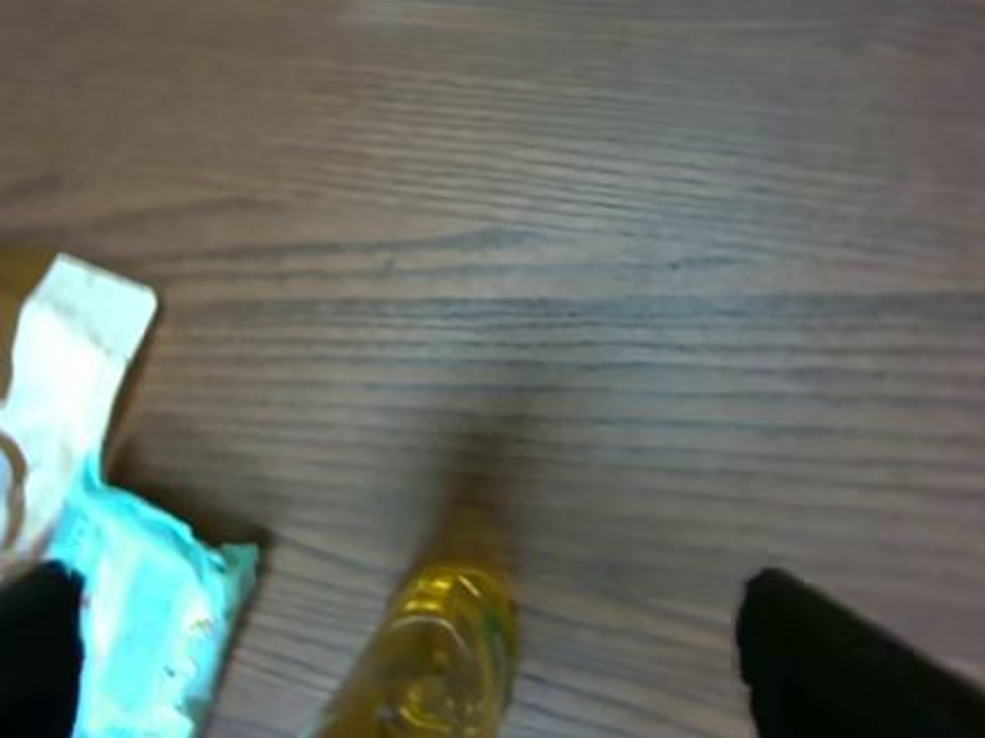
Prompt: Operator check: the teal packet left or right of TCP? Answer in JSON.
Response: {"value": "left"}

Prompt: From what the wrist cam shows, up or down to be dead-on the yellow bottle? Answer in JSON.
Response: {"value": "down"}

Prompt: how far forward along the gripper's axis is the teal packet relative to the finger tips
(in inches) Answer in JSON.
Response: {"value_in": 4.5}

